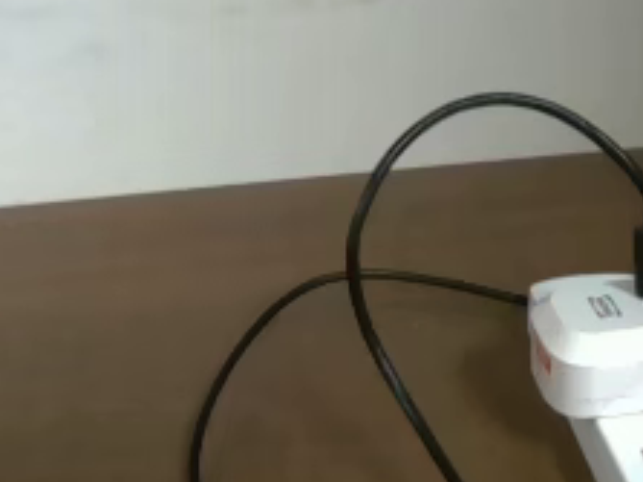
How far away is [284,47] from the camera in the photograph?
587mm

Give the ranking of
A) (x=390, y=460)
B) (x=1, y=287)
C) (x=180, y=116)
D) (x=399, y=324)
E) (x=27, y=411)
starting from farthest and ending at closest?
(x=180, y=116) → (x=1, y=287) → (x=399, y=324) → (x=27, y=411) → (x=390, y=460)

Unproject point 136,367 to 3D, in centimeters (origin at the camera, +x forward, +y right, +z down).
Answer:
(44.0, -8.8, 6.1)

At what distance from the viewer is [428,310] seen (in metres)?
0.470

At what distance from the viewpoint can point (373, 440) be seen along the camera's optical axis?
15.03 inches

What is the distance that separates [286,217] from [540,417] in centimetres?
23.1

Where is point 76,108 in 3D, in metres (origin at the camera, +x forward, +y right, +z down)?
(0.592, -0.156, -0.084)

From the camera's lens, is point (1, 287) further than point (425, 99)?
No

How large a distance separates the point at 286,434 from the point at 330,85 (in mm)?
277

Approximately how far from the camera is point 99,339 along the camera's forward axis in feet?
1.521

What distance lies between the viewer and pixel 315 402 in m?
0.408

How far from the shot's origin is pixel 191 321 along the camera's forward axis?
0.475 meters

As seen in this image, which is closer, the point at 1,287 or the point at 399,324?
the point at 399,324

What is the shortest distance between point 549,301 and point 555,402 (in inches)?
1.52

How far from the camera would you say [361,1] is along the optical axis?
57.8cm

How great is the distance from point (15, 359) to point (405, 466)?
8.04 inches

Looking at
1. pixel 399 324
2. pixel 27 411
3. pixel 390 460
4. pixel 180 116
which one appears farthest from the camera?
pixel 180 116

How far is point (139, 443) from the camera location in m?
0.388

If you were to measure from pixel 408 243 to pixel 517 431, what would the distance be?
0.173m

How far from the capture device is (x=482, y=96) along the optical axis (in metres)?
0.594

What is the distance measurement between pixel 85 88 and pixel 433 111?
22.1 centimetres

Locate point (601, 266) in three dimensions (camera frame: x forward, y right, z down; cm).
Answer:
(49.7, 14.5, 1.4)

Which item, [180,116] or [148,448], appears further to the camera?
[180,116]
